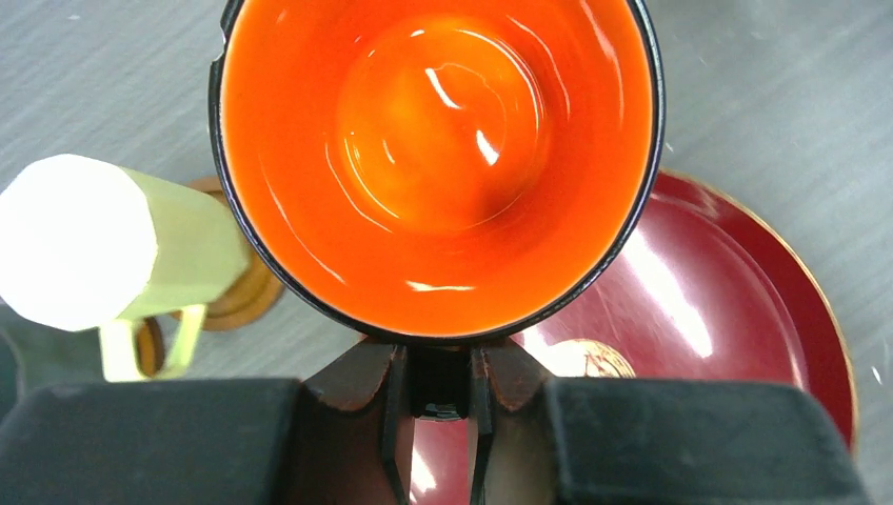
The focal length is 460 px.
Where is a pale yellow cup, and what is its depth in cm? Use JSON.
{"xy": [125, 251], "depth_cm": 20.7}
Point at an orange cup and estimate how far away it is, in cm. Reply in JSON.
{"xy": [438, 126], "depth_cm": 12.6}
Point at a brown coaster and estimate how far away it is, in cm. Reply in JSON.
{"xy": [250, 297], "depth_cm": 31.7}
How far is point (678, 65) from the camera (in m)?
0.307
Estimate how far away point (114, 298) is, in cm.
20.5
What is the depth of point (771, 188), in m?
0.298
